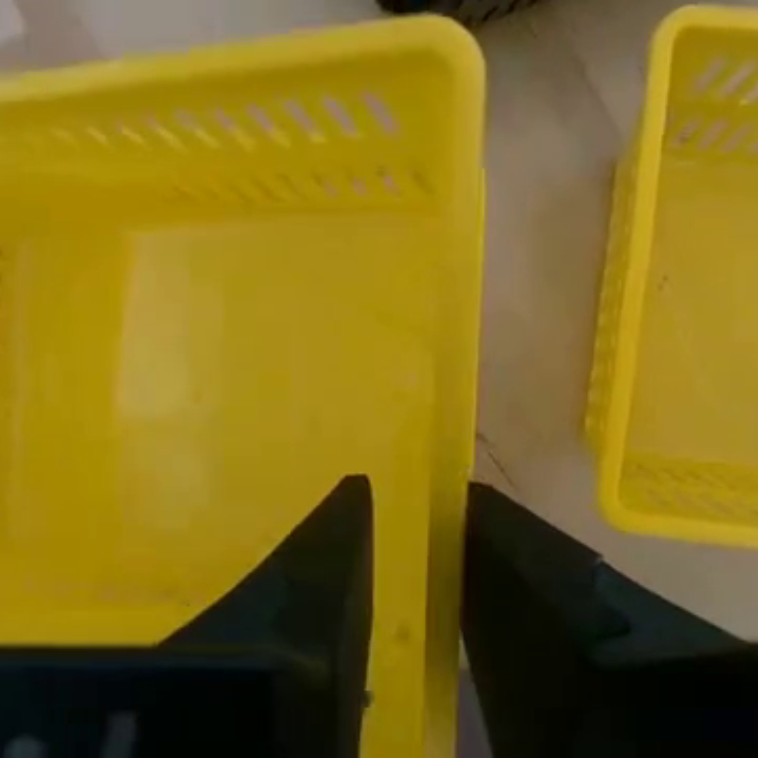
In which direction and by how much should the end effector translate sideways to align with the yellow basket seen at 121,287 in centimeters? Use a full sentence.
The side offset from the fingertips to the yellow basket seen at 121,287 works out to 7.8 cm left.
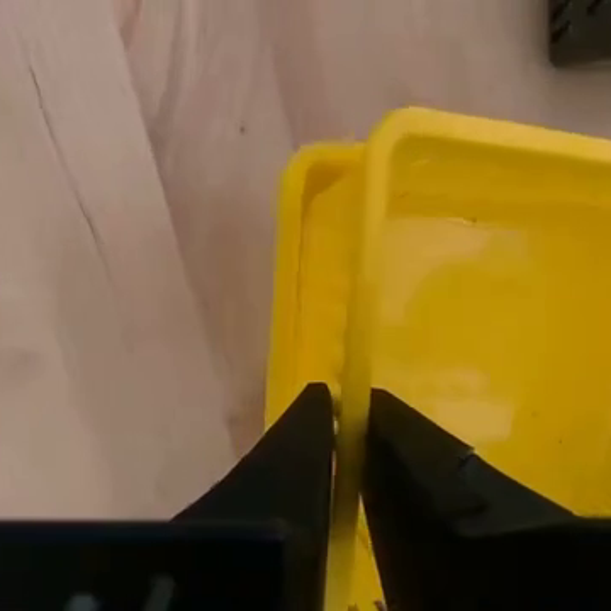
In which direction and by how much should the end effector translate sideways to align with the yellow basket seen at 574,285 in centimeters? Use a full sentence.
The side offset from the fingertips to the yellow basket works out to 8.3 cm right.
